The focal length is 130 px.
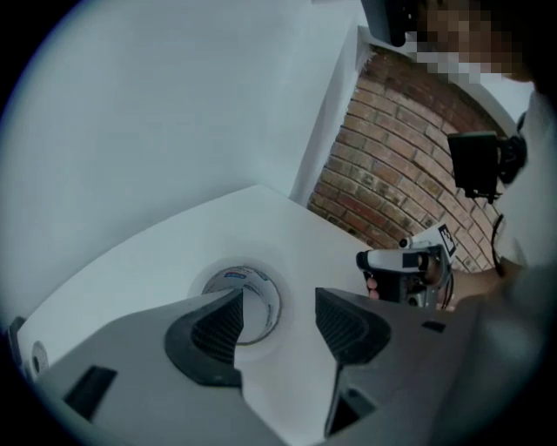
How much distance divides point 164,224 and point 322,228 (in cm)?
40.1

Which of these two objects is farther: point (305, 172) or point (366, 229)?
point (366, 229)

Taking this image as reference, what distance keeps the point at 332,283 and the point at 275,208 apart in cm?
25.1

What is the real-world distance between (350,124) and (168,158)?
60.6 cm

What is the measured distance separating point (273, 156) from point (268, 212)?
0.210 m

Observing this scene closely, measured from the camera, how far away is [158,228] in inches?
8.33

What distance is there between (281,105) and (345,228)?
56.8cm

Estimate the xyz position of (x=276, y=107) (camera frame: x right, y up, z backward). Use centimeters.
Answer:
(-1.2, 37.9, -34.2)

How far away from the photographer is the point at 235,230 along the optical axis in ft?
0.922

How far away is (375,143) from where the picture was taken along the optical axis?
39.1 centimetres

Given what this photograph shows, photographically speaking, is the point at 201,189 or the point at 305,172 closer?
the point at 201,189

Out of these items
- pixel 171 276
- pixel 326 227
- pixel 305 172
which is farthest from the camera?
pixel 305 172

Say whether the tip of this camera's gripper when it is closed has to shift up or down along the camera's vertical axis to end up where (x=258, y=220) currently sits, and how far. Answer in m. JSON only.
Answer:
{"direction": "up", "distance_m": 0.063}

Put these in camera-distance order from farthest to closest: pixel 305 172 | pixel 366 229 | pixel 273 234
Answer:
pixel 366 229
pixel 305 172
pixel 273 234

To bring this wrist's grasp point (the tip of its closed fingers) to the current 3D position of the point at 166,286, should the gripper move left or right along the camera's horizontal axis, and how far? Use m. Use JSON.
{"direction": "left", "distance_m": 0.185}

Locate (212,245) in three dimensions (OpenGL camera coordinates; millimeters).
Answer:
(-130, -40, -237)

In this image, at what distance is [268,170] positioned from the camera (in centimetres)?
45.7

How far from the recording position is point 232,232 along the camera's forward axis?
0.904 feet

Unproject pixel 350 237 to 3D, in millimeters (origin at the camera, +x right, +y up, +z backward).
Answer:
(222, -41, -386)

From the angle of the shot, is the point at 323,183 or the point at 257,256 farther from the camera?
the point at 323,183

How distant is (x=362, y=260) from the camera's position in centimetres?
15.6

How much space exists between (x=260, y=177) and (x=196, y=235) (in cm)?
32.8

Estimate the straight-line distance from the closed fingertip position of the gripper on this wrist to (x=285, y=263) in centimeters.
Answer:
14.9

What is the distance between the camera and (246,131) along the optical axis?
1.064 feet

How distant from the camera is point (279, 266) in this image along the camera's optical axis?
24.7cm

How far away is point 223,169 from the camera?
0.339 metres

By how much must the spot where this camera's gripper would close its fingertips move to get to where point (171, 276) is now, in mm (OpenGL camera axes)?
(-185, -31, -59)
